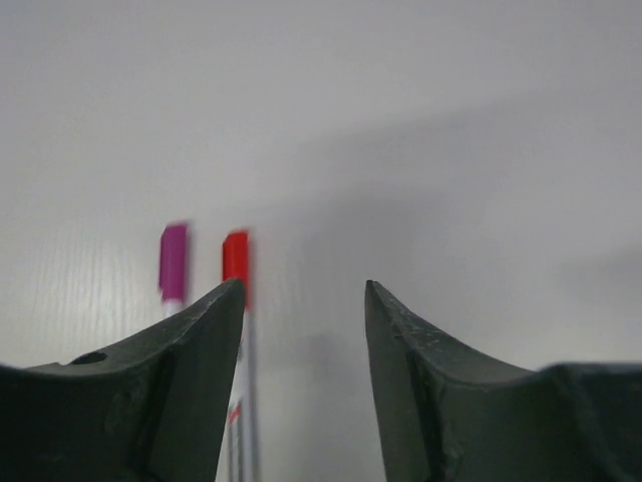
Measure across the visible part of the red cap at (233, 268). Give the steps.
Real size ≈ 1.3 cm
Endpoints: (223, 268), (248, 268)
Size in pixels = 248 - 223 = 25 px
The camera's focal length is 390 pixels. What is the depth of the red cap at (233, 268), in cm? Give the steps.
Depth = focal length * real size / size in pixels = 390 * 1.3 / 25 = 20.3 cm
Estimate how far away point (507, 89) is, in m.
0.261
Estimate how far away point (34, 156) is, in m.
0.226
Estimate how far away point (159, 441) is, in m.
0.070
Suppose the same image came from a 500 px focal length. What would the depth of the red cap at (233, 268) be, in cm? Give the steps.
Depth = focal length * real size / size in pixels = 500 * 1.3 / 25 = 26.0 cm
